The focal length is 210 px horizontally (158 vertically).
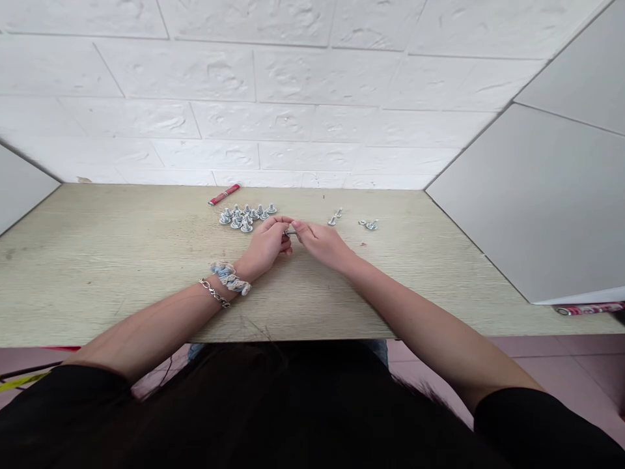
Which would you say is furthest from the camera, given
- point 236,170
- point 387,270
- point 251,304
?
point 236,170

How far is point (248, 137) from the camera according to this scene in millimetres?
370

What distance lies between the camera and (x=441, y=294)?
34.7cm

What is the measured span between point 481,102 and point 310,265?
17.07 inches

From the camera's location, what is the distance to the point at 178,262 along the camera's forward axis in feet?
0.998

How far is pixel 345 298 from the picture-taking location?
31.1cm

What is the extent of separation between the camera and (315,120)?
1.178ft

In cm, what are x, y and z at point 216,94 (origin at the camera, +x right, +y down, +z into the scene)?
(-14.6, -28.1, 29.8)

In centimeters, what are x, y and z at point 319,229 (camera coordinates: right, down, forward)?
(0.8, -1.0, 30.1)

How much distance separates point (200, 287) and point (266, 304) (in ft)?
0.319

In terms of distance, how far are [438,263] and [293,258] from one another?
252 millimetres

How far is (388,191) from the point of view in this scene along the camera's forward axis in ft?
1.819

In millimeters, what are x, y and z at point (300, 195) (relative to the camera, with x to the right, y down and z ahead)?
(-32, -121, 486)

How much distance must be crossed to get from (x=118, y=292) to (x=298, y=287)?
26.0 cm

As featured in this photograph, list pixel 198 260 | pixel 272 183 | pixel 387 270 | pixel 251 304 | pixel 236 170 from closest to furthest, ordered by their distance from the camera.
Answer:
1. pixel 251 304
2. pixel 198 260
3. pixel 387 270
4. pixel 236 170
5. pixel 272 183

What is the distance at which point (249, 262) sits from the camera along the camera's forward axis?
263mm

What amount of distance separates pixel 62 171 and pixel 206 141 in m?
0.358

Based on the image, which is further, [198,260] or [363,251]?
[363,251]

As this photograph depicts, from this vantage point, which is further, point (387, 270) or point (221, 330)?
point (387, 270)

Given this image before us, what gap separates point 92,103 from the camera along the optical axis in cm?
27.8

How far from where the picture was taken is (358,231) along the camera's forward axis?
42.5cm

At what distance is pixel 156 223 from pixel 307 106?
378 mm

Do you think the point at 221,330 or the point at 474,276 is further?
the point at 474,276
